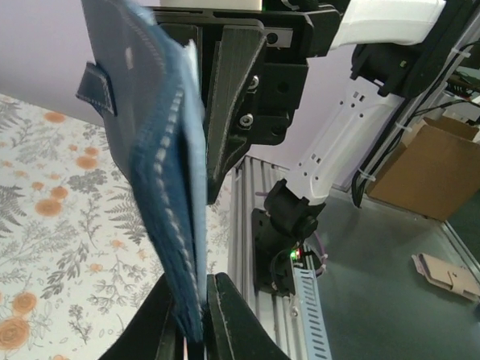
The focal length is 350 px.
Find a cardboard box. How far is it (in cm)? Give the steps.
Location: (438, 167)
Edge pixels: (416, 212), (474, 127)
Apparent span = √((474 - 416)² + (212 - 127)²) = 103 px
True span ≈ 24.6 cm
Distance = focal length · true span / apparent span = 350 · 24.6 / 103 = 83.6 cm
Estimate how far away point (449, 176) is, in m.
0.850
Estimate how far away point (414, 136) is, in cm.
79.9
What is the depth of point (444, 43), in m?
0.392
